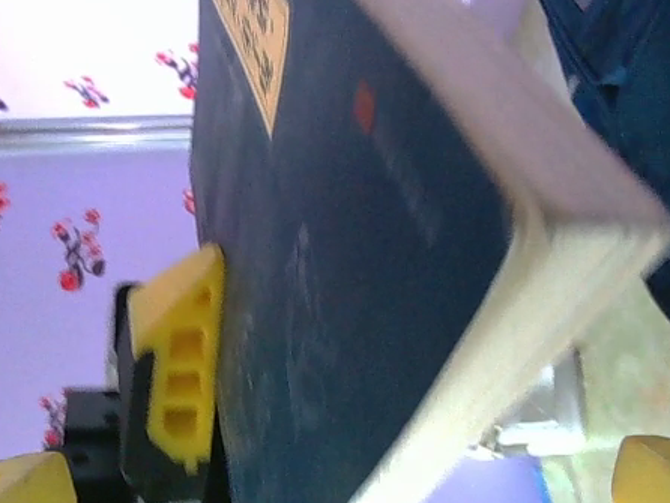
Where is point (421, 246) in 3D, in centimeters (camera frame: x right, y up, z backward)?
(1.0, 0.1, -6.9)

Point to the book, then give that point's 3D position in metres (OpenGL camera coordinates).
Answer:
[356,259], at (0.003, -0.001, -0.086)

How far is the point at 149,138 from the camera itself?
0.819m

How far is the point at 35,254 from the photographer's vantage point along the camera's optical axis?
78.5cm

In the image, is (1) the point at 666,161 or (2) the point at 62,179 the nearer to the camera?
(1) the point at 666,161

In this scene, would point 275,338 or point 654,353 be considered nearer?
point 275,338

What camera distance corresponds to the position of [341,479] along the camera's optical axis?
93 mm

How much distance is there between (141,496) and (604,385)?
0.438 metres

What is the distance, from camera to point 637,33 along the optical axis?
13.11 inches

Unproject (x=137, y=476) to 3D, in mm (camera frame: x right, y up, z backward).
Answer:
(-57, -64, -167)

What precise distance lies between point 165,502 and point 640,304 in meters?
0.388

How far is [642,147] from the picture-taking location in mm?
333

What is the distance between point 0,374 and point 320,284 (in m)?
0.781

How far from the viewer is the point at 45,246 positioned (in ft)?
2.586

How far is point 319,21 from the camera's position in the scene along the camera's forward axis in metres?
0.097

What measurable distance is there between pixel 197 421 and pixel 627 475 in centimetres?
12.1

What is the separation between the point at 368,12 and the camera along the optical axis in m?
0.079

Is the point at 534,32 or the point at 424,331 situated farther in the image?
the point at 534,32
